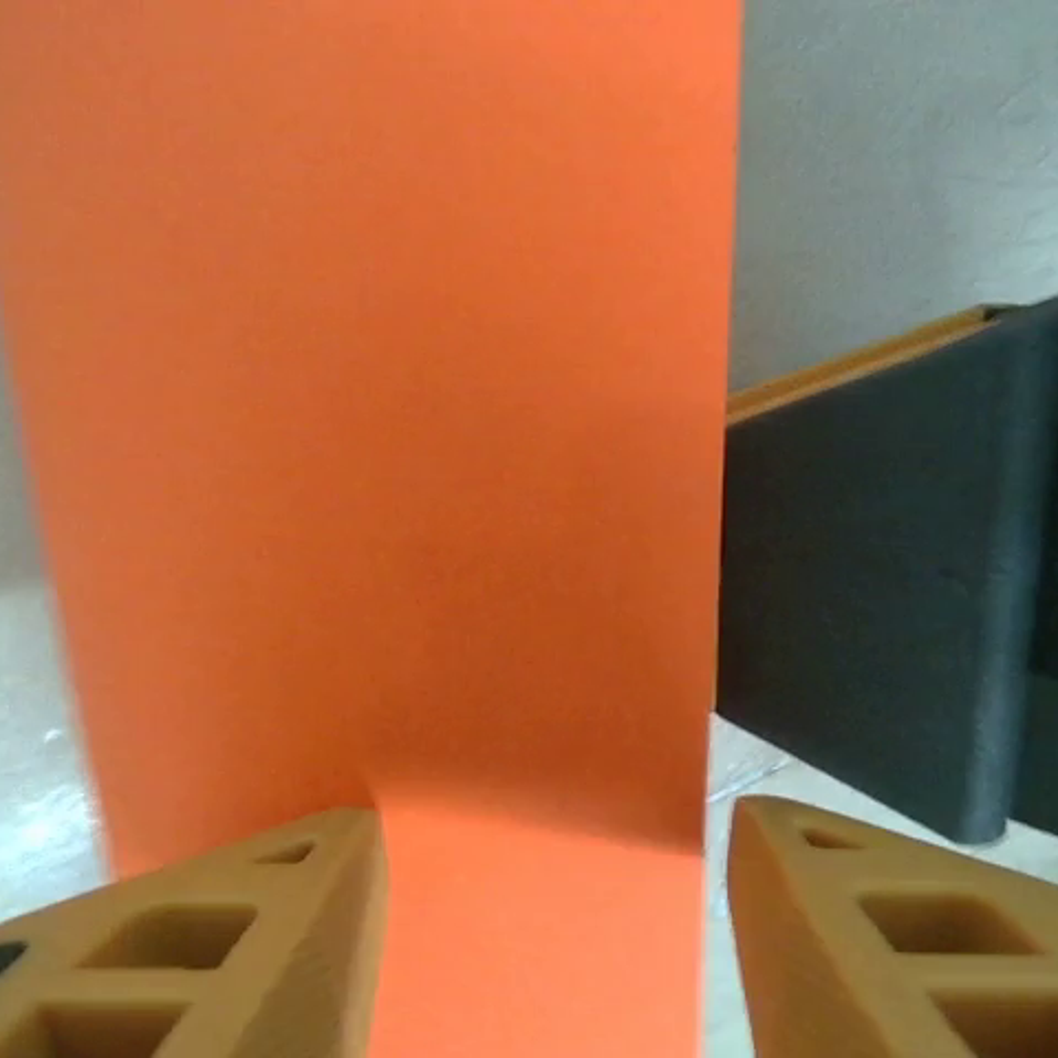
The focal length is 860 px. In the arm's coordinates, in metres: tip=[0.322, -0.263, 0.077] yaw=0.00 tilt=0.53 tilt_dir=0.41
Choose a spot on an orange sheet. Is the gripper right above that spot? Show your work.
Orange sheet: pixel (362, 276)
Where the gripper would land: (549, 837)
Error right in the picture ≈ -0.016 m
Error up in the picture ≈ 0.059 m
Picture right, in the arm's axes = (cos(yaw), sin(yaw)) = (cos(0.00), sin(0.00)) = (1.000, 0.000)
Picture up, in the arm's axes = (-sin(yaw), cos(yaw)) = (0.000, 1.000)
Move = error right * picture right + error up * picture up = -0.016 * (1.000, 0.000) + 0.059 * (0.000, 1.000) = (-0.016, 0.059) m
Goal = tip + move = (0.322, -0.263) + (-0.016, 0.059) = (0.306, -0.204) m
Length of the move = sqrt((-0.016)^2 + 0.059^2) = 0.061 m
Lined up (within 0.02 m)? 0.061 >= 0.02, so no
